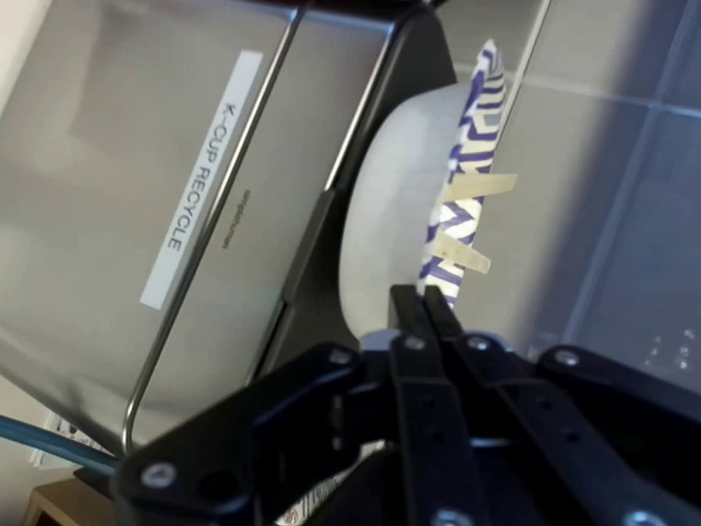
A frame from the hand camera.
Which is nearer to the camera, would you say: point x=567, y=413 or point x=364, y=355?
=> It's point x=567, y=413.
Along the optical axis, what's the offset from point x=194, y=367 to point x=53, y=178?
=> Point x=53, y=178 sits 1.9 in further back.
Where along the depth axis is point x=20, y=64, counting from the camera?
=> Maybe 11.4 in.
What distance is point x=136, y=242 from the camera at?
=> Estimated at 9.2 in.
